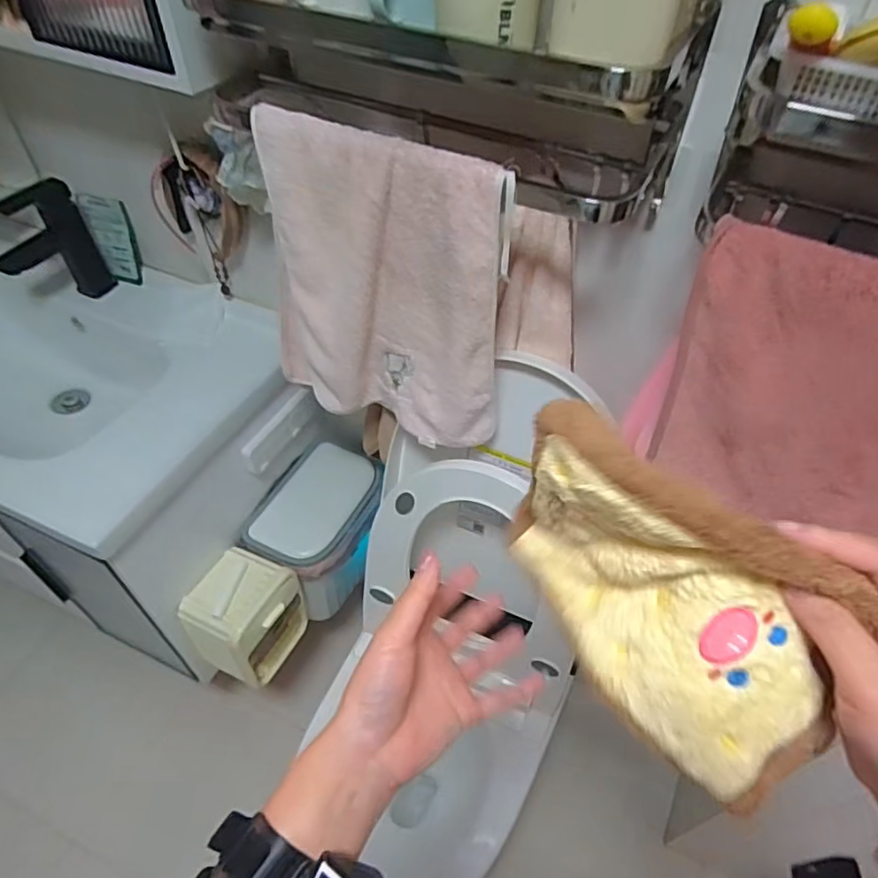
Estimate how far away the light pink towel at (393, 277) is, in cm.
69.7
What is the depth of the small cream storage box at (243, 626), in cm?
104.7
